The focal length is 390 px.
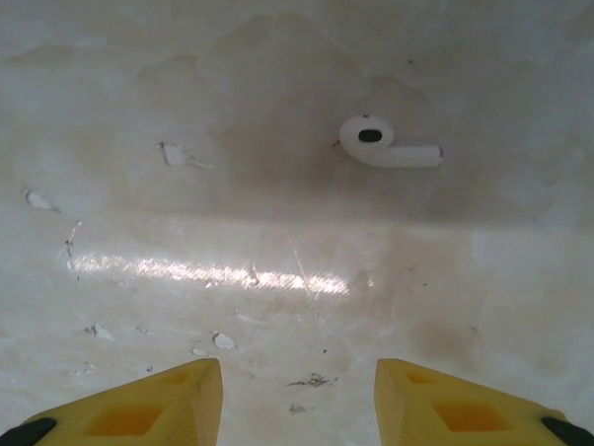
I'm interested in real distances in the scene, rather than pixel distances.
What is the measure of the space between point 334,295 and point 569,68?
0.101 m

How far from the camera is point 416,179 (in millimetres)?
126

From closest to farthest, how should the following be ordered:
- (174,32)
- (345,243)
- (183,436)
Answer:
1. (183,436)
2. (174,32)
3. (345,243)

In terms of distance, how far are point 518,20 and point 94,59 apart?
12.4 cm

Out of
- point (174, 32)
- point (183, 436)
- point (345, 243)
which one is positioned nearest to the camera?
point (183, 436)

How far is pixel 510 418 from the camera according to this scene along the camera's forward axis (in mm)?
63

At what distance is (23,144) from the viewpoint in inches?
4.93

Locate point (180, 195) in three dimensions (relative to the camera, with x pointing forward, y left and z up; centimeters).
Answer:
(13.0, 3.9, 0.9)

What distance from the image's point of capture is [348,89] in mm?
117

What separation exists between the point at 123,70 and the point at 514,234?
5.36 inches

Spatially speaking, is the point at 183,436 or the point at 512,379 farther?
the point at 512,379

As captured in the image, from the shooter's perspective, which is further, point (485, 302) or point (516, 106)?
point (485, 302)

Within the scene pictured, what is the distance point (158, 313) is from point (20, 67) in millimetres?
92

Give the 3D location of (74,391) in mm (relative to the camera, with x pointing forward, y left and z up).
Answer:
(160, 94, -71)

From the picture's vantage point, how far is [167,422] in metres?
0.062

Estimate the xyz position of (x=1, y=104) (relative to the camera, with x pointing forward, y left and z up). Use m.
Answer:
(0.121, 0.093, 0.037)

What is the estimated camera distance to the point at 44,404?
16.3cm

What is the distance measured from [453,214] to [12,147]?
0.481 ft

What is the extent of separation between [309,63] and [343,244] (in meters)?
0.059

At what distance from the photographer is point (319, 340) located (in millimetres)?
148

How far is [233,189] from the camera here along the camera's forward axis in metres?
0.128

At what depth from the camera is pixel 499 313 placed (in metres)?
0.141

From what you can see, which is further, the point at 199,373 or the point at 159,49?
the point at 159,49
